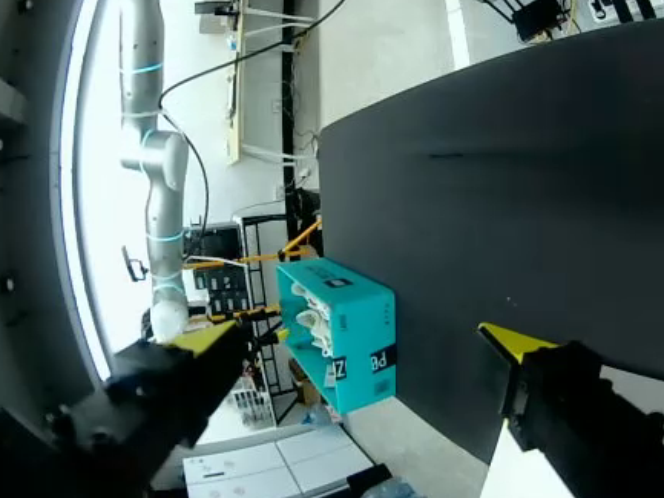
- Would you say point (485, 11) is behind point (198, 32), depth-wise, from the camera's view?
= Nope.
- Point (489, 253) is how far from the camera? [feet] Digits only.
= 1.4
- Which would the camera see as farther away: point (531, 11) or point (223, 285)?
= point (223, 285)
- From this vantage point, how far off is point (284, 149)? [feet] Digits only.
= 11.2
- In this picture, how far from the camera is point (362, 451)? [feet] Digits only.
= 9.5
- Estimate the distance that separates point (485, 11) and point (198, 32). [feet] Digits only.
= 10.4
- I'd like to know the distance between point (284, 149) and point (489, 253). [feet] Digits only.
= 10.7
